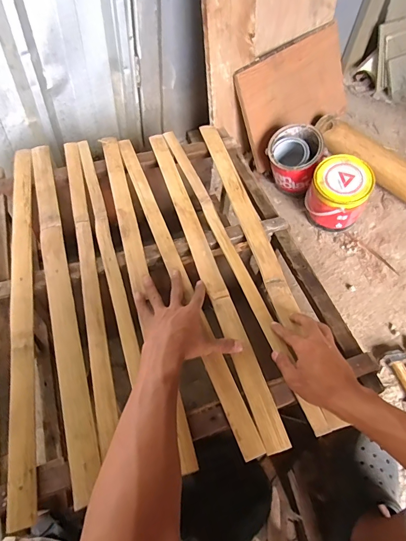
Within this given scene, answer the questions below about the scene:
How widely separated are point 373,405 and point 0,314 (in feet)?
1.797

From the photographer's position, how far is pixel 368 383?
546mm

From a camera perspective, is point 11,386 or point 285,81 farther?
point 285,81

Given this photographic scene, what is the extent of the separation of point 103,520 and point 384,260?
3.148 feet

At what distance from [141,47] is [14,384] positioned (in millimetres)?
895

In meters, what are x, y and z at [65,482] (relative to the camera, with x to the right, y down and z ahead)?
(-0.169, 0.260, 0.444)

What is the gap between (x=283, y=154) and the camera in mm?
1035

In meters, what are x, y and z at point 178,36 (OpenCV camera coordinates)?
(-0.067, -0.634, 0.980)

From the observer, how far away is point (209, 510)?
0.626m

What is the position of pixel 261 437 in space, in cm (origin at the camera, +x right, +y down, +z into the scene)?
(7.7, 22.0, 47.7)

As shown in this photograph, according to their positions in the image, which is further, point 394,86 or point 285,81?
point 394,86

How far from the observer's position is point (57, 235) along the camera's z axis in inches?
25.33

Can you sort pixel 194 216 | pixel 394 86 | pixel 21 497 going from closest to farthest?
pixel 21 497
pixel 194 216
pixel 394 86

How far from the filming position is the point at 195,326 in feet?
1.662

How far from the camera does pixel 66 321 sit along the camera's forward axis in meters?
0.558

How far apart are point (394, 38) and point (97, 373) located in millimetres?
1490

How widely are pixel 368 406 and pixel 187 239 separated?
39.1 cm

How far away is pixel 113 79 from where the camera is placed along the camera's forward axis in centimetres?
99.5

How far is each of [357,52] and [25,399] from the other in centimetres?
156.1

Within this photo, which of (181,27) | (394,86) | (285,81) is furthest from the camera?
(394,86)

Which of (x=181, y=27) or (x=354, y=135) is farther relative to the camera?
(x=354, y=135)

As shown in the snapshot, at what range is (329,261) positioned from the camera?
100.4 cm

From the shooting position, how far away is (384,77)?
1360mm
